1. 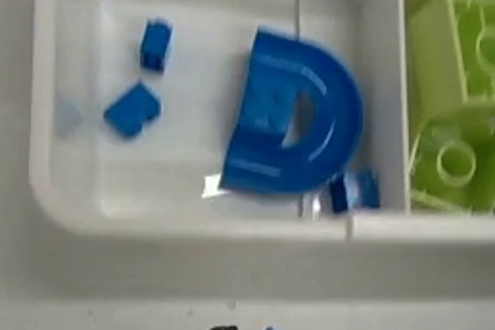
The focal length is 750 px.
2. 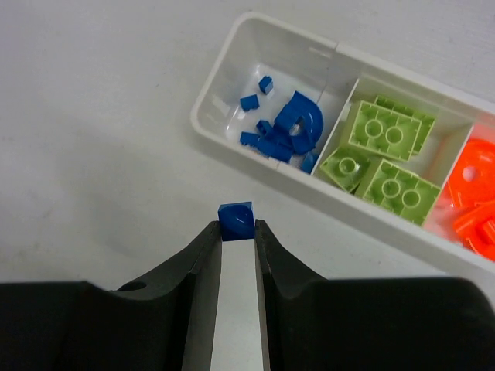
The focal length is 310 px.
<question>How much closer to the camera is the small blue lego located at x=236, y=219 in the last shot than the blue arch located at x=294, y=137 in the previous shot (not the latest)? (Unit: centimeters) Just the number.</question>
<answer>9.8</answer>
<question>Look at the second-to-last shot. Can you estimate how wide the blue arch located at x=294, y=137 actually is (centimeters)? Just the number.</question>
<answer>3.9</answer>
